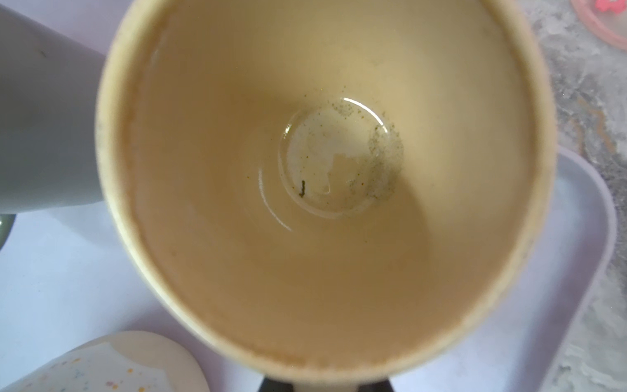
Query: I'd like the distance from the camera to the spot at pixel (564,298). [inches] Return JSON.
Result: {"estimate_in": 4.9}
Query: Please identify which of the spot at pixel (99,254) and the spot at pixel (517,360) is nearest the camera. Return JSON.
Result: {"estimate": "spot at pixel (517,360)"}
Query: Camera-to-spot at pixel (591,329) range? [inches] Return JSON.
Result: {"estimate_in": 5.1}
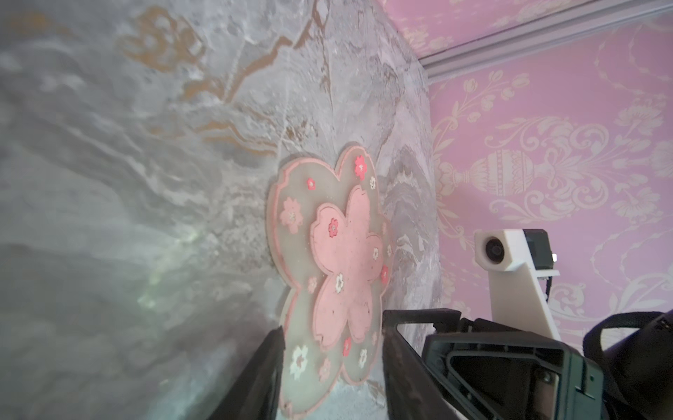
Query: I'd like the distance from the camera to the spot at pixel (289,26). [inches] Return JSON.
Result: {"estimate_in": 4.6}
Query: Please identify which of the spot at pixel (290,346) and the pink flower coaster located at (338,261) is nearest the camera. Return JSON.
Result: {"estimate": "spot at pixel (290,346)"}
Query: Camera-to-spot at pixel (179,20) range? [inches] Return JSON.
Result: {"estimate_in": 2.9}
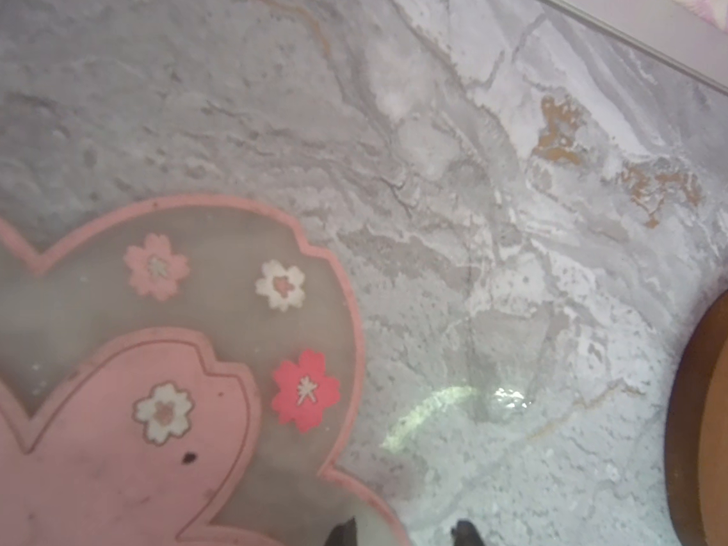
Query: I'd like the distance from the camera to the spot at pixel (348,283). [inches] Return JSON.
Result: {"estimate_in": 3.9}
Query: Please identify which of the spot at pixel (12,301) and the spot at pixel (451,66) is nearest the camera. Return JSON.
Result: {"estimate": "spot at pixel (12,301)"}
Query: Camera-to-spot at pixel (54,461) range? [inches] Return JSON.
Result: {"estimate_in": 3.3}
